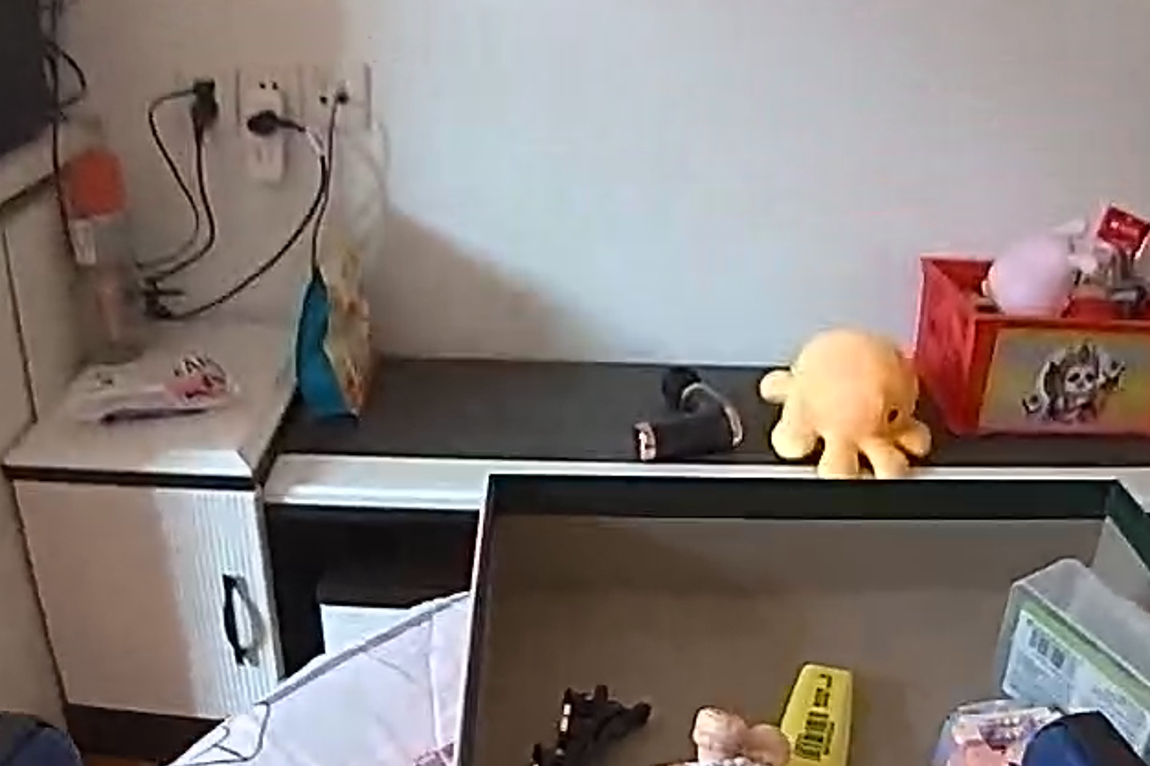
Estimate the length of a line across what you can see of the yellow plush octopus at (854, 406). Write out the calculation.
True size ≈ 18.0 cm
Edges: (770, 427), (921, 390)
Size in the image = √((921 - 770)² + (427 - 390)²) = 155 px
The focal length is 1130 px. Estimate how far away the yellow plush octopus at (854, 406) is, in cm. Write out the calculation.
Distance = focal length · true size / size in the image = 1130 · 18.0 / 155 = 131.2 cm
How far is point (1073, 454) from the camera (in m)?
1.275
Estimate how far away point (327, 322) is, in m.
1.311
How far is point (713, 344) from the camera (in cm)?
151.4
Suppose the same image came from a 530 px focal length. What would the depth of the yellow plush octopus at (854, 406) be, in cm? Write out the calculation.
Distance = focal length · true size / size in the image = 530 · 18.0 / 155 = 61.5 cm
